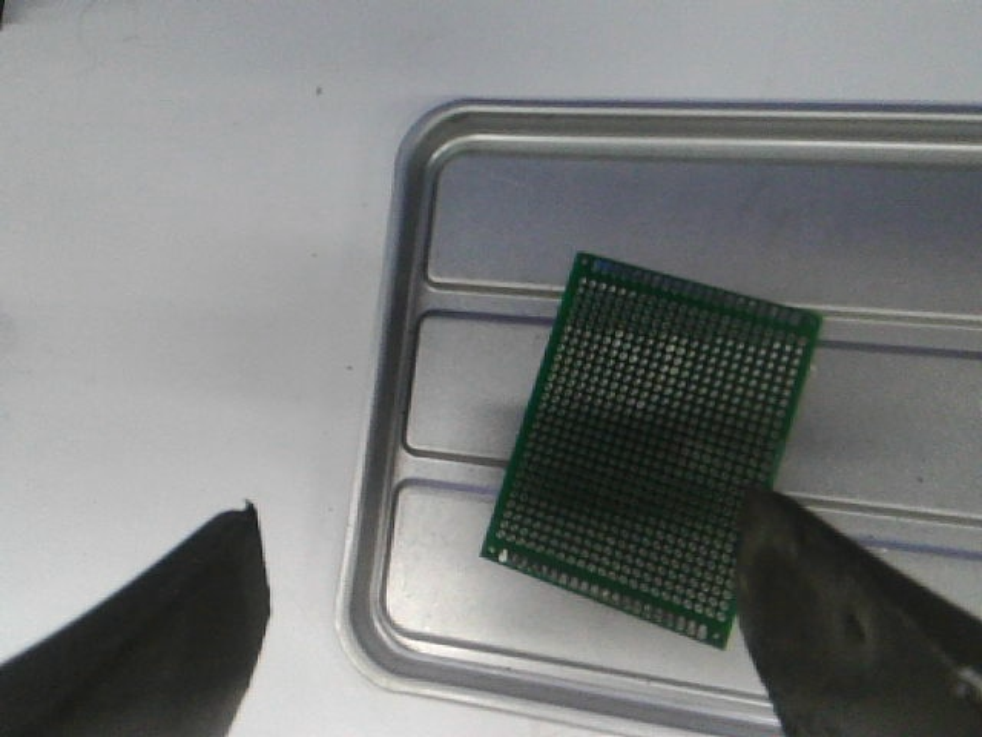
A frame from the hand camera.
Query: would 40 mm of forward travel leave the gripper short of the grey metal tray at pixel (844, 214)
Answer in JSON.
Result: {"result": true}
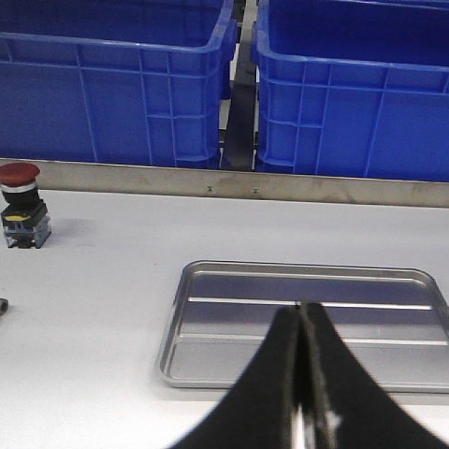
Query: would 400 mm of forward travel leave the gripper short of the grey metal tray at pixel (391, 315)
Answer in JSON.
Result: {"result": false}
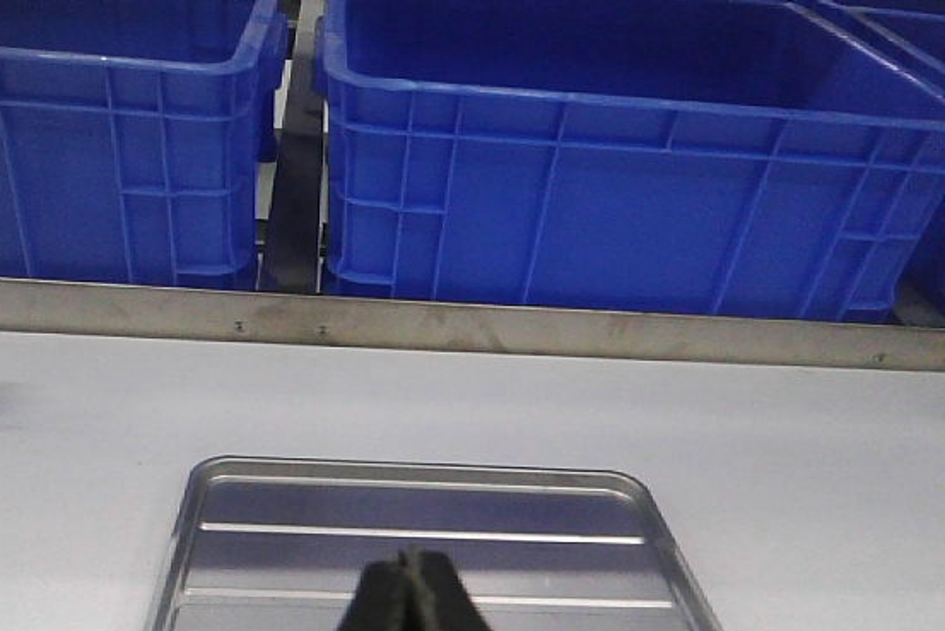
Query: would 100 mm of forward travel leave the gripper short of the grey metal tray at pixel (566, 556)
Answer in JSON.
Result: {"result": true}
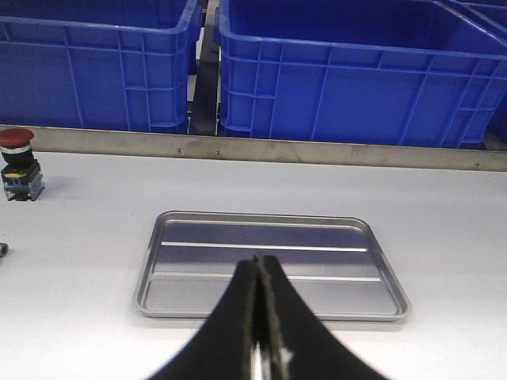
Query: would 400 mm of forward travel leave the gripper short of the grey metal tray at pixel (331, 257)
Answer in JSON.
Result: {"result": false}
